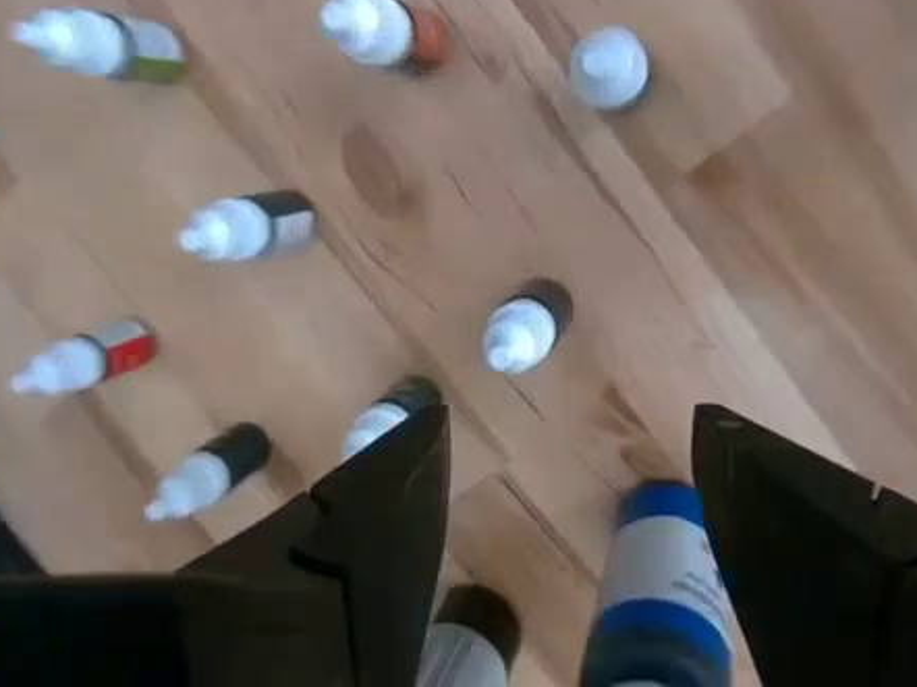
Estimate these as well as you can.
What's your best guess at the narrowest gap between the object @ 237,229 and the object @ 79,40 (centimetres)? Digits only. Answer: 5
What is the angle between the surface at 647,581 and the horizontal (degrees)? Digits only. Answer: 88
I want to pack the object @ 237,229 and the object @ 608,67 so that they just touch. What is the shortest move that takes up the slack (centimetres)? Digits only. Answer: 10
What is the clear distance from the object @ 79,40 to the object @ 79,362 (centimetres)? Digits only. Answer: 9
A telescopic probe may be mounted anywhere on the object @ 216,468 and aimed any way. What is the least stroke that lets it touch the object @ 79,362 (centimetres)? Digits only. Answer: 4
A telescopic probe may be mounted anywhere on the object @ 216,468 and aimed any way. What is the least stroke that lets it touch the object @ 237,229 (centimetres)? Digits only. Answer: 8
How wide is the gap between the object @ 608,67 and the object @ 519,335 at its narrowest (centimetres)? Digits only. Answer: 5
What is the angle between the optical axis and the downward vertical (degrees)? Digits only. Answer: 27
